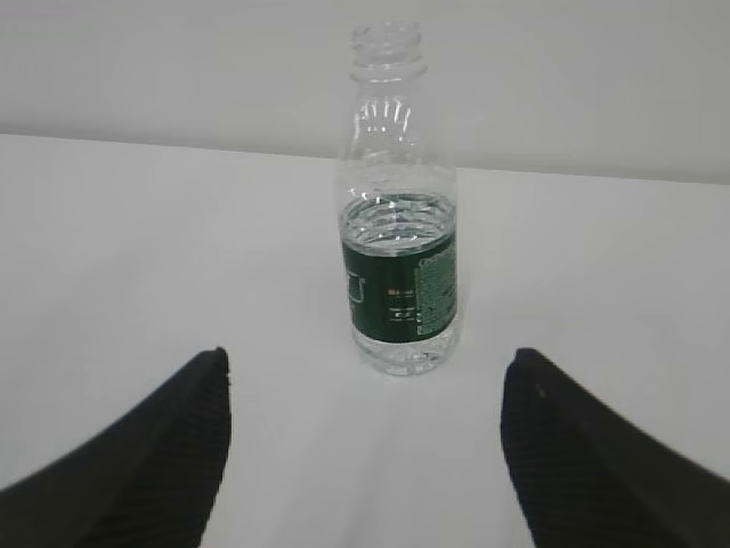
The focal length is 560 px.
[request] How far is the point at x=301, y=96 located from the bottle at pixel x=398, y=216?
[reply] 31.6 centimeters
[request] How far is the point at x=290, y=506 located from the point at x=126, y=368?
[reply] 14.0 centimeters
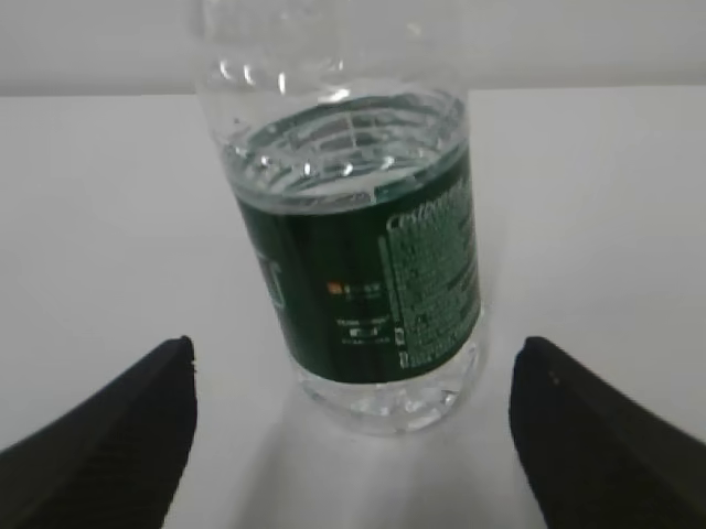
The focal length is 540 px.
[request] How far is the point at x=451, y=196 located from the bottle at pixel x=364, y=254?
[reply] 2.4 centimeters
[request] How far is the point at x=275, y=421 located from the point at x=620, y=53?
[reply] 30.4 centimeters
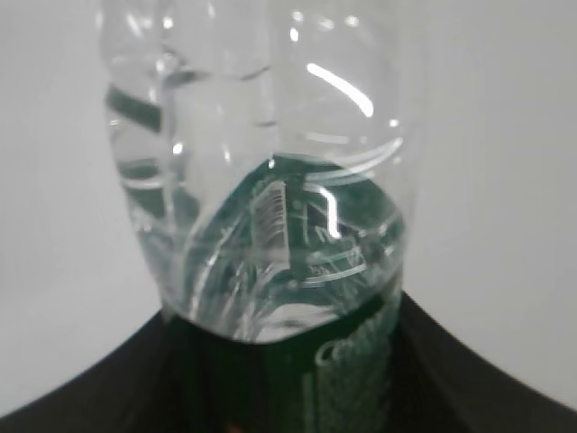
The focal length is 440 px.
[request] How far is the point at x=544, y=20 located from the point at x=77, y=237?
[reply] 30.8 centimeters
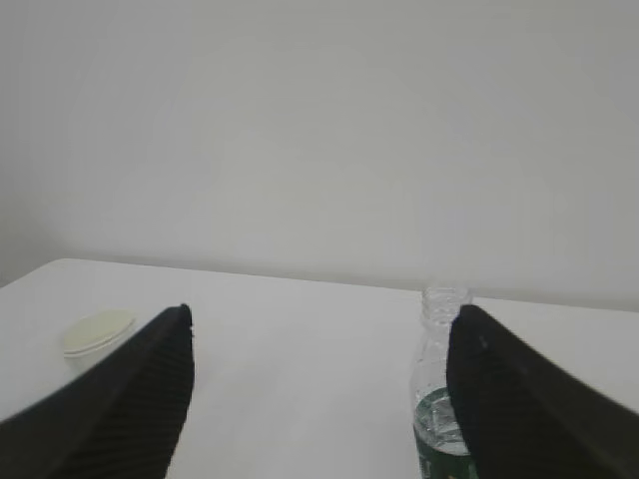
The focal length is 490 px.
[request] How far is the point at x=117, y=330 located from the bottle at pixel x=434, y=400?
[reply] 29.1 centimeters
